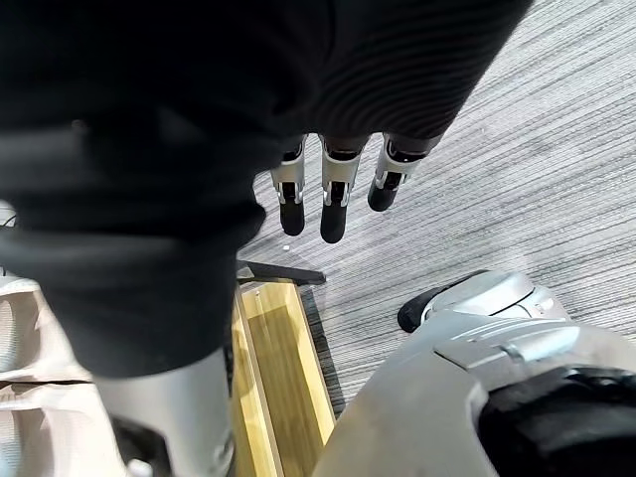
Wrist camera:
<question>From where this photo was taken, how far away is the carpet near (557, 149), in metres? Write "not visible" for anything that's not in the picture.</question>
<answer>0.464</answer>
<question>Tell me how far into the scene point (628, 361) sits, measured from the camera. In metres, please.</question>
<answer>0.109</answer>
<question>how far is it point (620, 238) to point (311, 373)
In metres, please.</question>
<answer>0.512</answer>
